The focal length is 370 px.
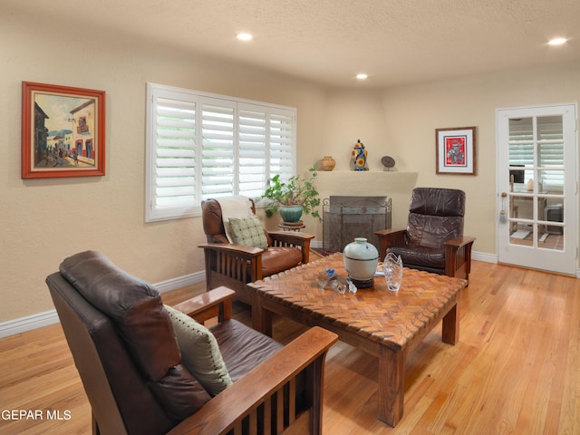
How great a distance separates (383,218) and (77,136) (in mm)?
3782

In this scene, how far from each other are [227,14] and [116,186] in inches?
69.7

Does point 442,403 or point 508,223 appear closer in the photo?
point 442,403

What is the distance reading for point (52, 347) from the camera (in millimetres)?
2631

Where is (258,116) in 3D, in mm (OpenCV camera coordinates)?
(-390, -1259, 4551)

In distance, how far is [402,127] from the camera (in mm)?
5473

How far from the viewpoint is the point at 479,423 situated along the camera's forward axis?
6.09 feet

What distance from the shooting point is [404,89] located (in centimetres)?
538

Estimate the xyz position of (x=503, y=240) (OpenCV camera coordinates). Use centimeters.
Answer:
(278, 30, 475)

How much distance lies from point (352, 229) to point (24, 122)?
150 inches

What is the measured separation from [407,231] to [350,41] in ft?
7.11

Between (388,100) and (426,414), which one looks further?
(388,100)

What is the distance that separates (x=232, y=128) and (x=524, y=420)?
12.0 feet

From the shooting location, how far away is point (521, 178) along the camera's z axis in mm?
4574

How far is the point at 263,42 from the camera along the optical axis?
136 inches

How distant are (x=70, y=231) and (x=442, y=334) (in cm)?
308

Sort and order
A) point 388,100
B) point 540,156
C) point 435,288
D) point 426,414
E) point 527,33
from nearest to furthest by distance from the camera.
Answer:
point 426,414
point 435,288
point 527,33
point 540,156
point 388,100

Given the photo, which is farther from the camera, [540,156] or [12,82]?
[540,156]

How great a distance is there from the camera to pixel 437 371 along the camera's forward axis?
2.32 metres

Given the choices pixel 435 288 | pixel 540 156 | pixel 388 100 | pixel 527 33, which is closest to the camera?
pixel 435 288

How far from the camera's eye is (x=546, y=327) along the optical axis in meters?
2.93

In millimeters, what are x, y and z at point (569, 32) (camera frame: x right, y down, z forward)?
(2446, -1622, 3195)

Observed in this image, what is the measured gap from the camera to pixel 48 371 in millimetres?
2322
